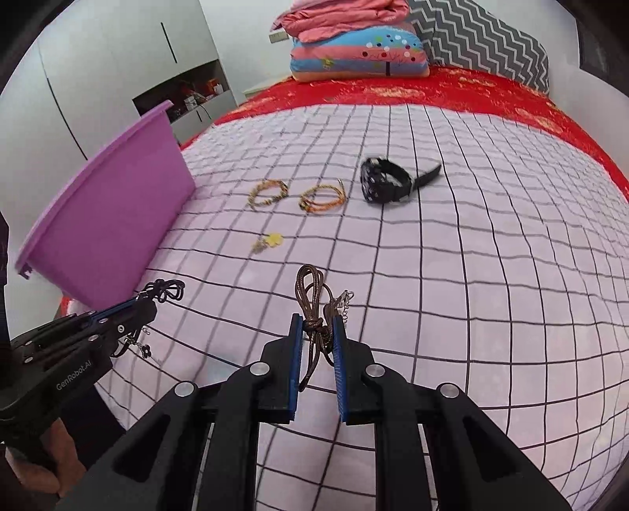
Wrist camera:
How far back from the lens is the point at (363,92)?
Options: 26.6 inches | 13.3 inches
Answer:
26.6 inches
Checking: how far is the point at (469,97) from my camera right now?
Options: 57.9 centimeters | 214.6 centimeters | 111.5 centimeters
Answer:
57.9 centimeters
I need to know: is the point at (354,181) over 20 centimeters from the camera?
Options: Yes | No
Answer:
Yes
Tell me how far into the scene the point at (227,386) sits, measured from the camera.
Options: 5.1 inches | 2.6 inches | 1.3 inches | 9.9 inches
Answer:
2.6 inches
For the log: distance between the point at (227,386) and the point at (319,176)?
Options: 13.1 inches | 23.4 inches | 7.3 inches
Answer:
13.1 inches
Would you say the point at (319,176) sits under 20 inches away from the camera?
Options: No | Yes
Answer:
Yes
